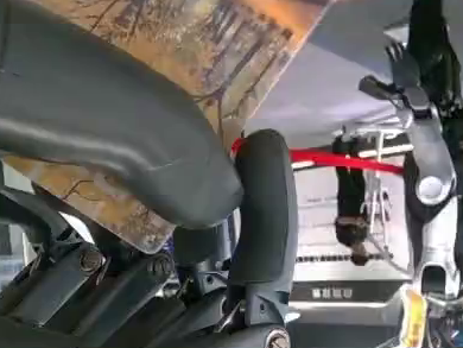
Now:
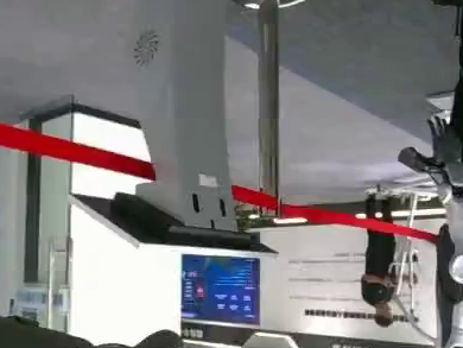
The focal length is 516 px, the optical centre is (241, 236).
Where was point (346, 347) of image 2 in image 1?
[325, 290]
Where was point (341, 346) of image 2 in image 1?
[320, 289]
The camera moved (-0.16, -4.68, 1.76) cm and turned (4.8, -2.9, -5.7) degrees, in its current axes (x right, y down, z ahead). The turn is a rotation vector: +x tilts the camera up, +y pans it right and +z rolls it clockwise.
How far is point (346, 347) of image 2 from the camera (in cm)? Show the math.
Match in image 1: (325, 290)
Lens distortion: small
With the camera's turn undone = (325, 290) rotated by (-4.8, 2.9, 5.7) degrees = (345, 344)
Disparity in y = 344 - 347 = -3 px, too small to triangulate
Depth ≈ 846.3 cm
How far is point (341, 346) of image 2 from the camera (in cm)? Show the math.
Match in image 1: (320, 289)
Lens distortion: small
With the camera's turn undone = (320, 289) rotated by (-4.8, 2.9, 5.7) degrees = (340, 343)
Disparity in y = 343 - 346 = -3 px, too small to triangulate
Depth ≈ 853.6 cm
